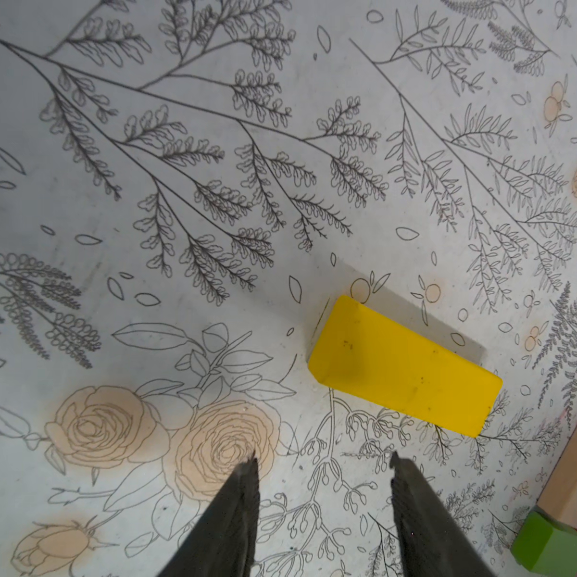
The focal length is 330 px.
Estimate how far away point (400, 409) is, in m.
0.127
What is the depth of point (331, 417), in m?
0.133
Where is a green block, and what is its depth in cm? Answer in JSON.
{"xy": [550, 547], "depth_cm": 20.1}
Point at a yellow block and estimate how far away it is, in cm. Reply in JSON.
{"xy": [373, 359], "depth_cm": 11.7}
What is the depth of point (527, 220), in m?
0.156
